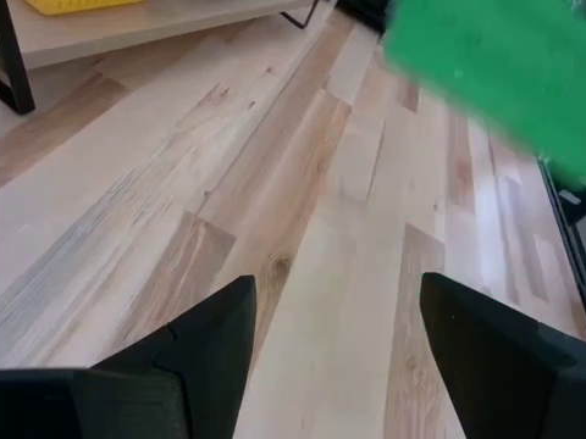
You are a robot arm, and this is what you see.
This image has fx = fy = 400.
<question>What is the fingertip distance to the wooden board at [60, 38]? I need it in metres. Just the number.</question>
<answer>0.258</answer>
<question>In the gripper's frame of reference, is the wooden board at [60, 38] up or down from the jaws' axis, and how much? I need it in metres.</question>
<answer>up by 0.082</answer>
